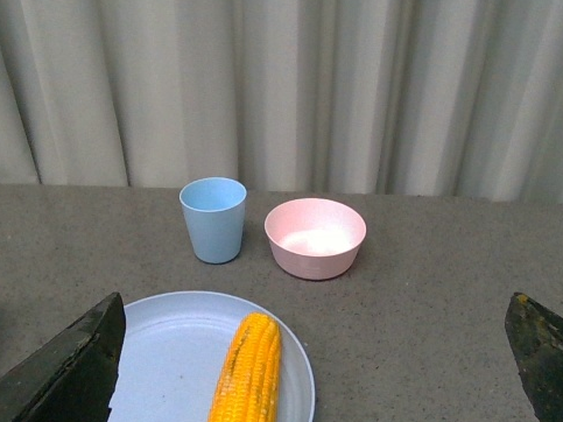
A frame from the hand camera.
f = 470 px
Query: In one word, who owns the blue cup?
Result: Unknown
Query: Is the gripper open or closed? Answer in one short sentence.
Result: The gripper is open.
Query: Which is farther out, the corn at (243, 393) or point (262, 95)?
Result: point (262, 95)
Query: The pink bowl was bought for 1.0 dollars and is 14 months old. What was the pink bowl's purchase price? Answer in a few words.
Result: 1.0 dollars
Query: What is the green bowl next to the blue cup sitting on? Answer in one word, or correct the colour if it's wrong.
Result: Pink
